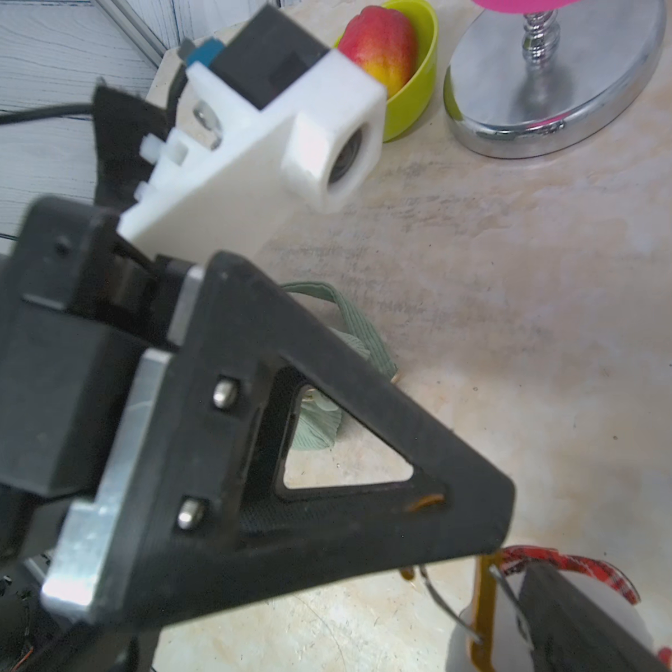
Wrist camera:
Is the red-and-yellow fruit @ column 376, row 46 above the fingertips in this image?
Yes
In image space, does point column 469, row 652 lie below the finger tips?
Yes
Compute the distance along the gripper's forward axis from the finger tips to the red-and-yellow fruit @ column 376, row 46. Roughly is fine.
Around 30 centimeters
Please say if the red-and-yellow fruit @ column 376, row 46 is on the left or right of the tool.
Right
